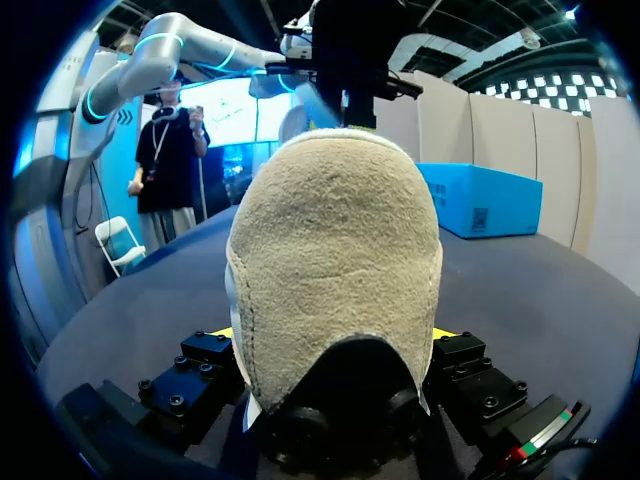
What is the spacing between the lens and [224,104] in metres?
1.316

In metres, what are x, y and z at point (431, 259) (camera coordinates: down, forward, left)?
(0.005, 0.070, -0.035)

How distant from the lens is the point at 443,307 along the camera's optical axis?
0.175 meters

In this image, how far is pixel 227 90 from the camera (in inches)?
49.77

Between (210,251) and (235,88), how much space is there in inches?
70.01

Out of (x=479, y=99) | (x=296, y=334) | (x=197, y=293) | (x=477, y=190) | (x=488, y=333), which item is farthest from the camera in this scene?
(x=479, y=99)

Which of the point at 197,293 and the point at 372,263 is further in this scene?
the point at 197,293

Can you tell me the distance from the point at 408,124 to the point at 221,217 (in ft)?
5.554

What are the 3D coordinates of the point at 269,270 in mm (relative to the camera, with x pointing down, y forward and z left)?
(7, 61, 20)

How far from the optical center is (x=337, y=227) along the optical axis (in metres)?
0.061

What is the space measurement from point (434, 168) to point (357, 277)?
1.543ft

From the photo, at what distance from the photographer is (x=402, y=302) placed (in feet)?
0.205

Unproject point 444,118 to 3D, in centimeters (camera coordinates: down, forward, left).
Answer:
(-121.0, 152.8, -104.3)

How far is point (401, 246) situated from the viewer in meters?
0.065

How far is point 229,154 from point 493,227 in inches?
87.95

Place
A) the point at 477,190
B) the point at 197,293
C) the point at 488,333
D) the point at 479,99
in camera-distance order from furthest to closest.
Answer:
the point at 479,99
the point at 477,190
the point at 197,293
the point at 488,333

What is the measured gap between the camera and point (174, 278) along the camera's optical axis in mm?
237

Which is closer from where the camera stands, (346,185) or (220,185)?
(346,185)

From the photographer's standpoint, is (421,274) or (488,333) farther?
(488,333)

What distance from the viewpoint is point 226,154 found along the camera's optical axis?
1807 mm

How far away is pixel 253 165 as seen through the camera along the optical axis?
1.983 metres

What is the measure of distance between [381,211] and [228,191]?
7.477ft

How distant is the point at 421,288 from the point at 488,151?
2.455 m
